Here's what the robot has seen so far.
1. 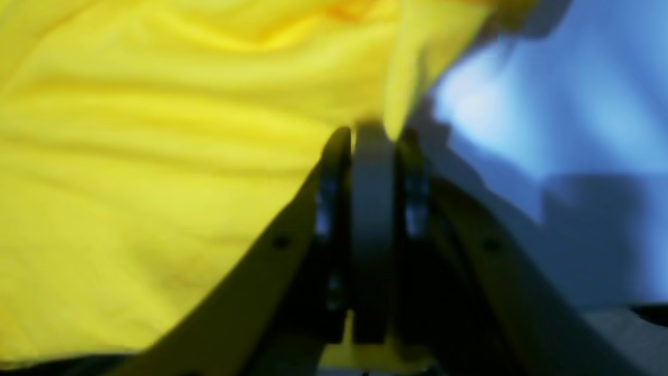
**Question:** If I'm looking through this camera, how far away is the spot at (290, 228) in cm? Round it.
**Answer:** Somewhere near 9 cm.

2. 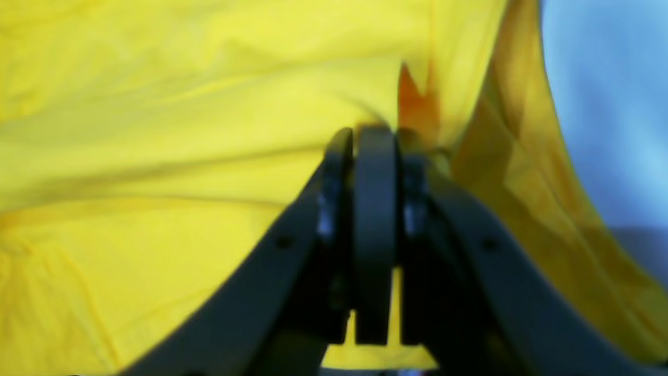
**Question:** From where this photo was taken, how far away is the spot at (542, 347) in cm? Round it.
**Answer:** 6 cm or so.

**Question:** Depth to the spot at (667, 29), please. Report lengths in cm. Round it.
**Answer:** I'd say 15 cm.

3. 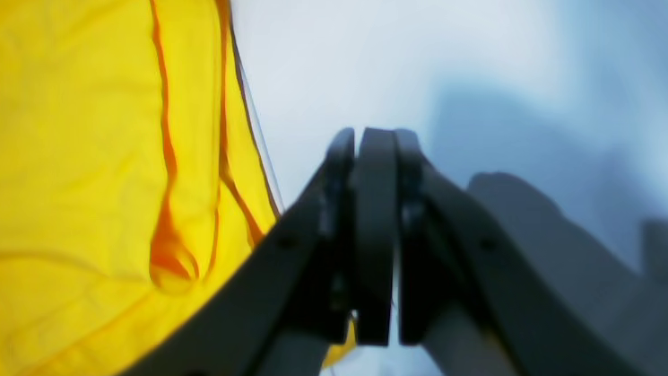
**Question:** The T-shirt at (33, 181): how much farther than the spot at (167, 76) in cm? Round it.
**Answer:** Something like 5 cm.

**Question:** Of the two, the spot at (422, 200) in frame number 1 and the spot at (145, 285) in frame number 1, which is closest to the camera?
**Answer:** The spot at (422, 200) in frame number 1, I think.

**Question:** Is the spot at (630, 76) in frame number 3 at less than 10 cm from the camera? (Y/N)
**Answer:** N

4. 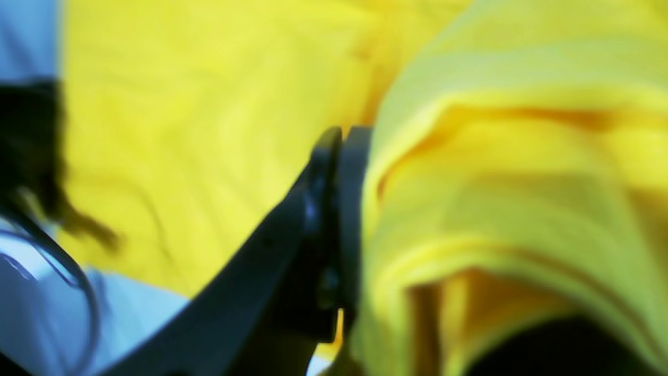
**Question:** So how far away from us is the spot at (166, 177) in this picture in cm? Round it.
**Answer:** The spot at (166, 177) sits about 28 cm away.

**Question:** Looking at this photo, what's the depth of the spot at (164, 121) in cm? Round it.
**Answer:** It's about 28 cm away.

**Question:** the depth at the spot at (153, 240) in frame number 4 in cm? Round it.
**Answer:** Estimated at 29 cm.

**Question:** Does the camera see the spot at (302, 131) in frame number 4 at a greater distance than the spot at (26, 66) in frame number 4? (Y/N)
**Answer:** N

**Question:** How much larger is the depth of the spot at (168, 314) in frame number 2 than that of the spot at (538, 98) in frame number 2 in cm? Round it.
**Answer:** Depth difference is 5 cm.

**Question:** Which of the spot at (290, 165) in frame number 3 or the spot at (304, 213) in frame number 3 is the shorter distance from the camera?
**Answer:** It looks like the spot at (304, 213) in frame number 3 is nearer.

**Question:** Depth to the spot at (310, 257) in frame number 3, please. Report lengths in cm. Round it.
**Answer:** I'd say 8 cm.

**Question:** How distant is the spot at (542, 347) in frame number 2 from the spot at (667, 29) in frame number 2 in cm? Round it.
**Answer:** 14 cm or so.

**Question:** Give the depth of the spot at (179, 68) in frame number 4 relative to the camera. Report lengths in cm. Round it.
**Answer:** Approximately 27 cm.

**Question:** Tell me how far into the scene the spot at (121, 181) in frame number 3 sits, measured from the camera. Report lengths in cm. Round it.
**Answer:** Roughly 24 cm from the viewpoint.

